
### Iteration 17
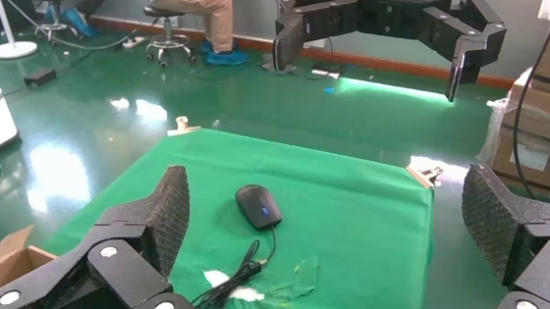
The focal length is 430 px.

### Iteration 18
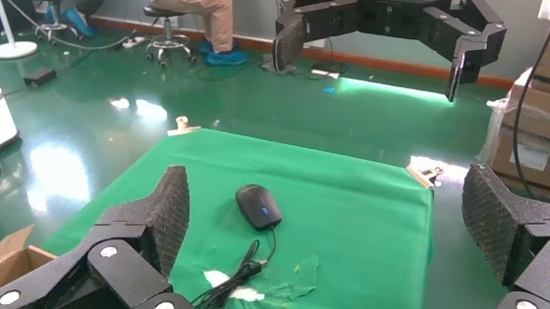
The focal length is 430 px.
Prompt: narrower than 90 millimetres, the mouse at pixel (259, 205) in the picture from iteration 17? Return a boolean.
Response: true

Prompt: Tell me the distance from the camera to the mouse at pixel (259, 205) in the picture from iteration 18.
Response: 706 millimetres

